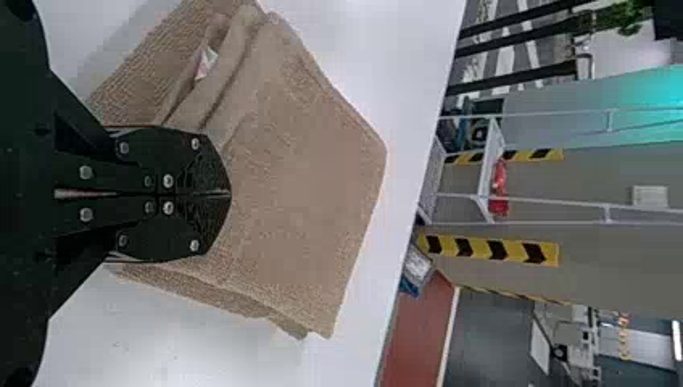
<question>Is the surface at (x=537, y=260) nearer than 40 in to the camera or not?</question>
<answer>No.</answer>
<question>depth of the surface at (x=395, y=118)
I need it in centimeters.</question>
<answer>I'd estimate 44.1 cm.</answer>
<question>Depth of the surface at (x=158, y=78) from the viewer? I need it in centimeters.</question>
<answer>Approximately 19.6 cm.</answer>
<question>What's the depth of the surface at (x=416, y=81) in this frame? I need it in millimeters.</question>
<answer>Roughly 485 mm.</answer>
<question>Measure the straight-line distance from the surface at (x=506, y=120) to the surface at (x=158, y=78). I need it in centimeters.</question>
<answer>About 235.6 cm apart.</answer>
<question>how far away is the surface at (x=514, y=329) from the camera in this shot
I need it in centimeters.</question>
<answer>About 447.5 cm from the camera.</answer>
